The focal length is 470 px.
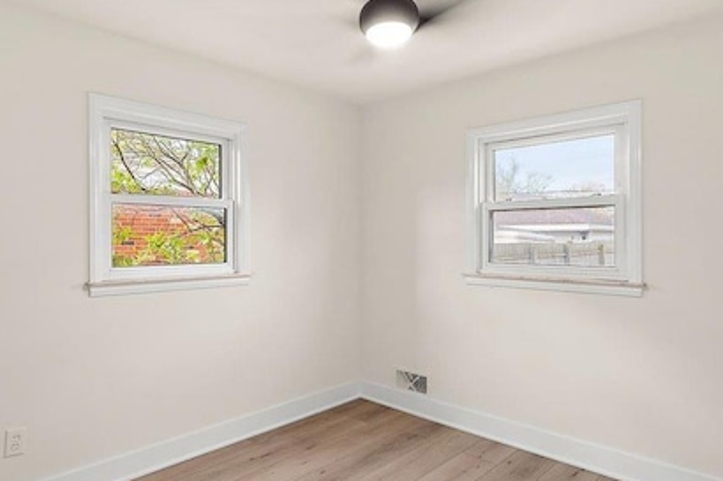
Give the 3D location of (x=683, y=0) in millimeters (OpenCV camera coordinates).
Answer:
(1454, -1094, 2329)

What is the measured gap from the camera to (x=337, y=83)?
3372 millimetres

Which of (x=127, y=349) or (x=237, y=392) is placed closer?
(x=127, y=349)

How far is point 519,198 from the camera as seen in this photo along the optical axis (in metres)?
3.21

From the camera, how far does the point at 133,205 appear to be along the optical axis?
2.60 meters

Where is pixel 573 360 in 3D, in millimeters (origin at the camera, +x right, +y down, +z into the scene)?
(1227, 705, 2897)

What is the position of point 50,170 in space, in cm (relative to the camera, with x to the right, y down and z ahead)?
(-153, -35, 220)

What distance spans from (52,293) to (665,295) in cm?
312

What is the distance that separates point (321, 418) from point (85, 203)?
85.7 inches

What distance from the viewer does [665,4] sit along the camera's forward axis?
2.36m

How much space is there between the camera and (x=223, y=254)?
3068 millimetres

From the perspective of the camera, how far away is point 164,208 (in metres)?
2.77

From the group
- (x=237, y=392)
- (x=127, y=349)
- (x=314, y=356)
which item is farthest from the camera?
(x=314, y=356)

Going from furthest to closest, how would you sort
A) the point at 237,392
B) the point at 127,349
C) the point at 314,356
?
the point at 314,356
the point at 237,392
the point at 127,349

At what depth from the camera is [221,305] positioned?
2948 millimetres

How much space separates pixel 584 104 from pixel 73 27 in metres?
2.80

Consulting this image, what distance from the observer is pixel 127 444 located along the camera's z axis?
248 centimetres

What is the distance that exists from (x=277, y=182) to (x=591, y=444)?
2.51 meters

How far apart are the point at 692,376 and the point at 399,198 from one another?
207 cm

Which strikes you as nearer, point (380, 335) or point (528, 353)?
point (528, 353)

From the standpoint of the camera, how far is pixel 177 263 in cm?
283

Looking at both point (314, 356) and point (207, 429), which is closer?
point (207, 429)

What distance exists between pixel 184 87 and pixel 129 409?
1871 millimetres
